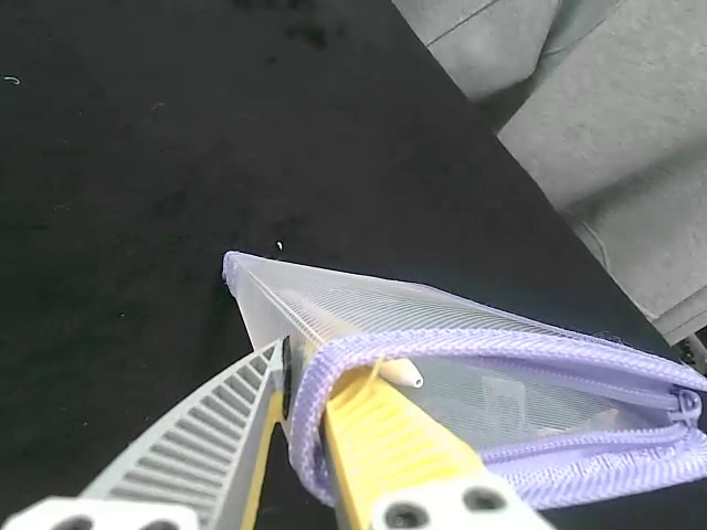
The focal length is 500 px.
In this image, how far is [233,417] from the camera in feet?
0.329

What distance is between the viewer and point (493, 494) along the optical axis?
0.075 meters

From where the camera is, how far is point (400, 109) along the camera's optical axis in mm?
420

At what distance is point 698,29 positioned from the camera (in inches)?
17.45

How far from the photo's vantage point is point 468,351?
0.373ft

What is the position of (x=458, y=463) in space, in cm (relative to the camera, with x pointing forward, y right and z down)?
(8.4, 2.0, 3.4)

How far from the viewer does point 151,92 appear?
33.0 centimetres

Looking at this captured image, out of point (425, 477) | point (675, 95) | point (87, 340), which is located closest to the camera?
point (425, 477)

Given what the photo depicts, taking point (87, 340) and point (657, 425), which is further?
point (87, 340)

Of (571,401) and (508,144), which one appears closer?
(571,401)

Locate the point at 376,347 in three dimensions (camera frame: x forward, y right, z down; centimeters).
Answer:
(10.8, 0.8, 1.9)

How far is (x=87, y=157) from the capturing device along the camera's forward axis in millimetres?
295

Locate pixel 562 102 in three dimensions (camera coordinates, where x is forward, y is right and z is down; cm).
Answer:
(53.2, 23.5, -16.5)

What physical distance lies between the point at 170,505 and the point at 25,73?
1.026 feet

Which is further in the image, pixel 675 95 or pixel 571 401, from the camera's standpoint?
pixel 675 95

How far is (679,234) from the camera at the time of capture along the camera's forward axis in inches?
21.13

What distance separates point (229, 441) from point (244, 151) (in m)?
0.272

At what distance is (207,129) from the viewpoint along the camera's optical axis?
33.6 cm

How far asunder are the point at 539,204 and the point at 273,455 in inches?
12.23

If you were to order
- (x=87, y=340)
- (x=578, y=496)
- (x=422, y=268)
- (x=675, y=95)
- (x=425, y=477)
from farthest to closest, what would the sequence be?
1. (x=675, y=95)
2. (x=422, y=268)
3. (x=87, y=340)
4. (x=578, y=496)
5. (x=425, y=477)

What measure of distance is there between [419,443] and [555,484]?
0.053m

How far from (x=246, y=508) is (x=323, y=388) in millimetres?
26

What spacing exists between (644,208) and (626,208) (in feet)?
0.062
